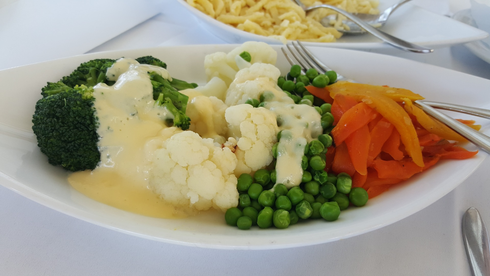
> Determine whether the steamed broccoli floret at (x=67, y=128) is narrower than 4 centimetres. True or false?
false
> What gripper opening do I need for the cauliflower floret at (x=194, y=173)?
6.0 centimetres
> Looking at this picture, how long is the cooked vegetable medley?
29.2 centimetres
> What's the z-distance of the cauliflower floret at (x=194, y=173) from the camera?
22.8 centimetres
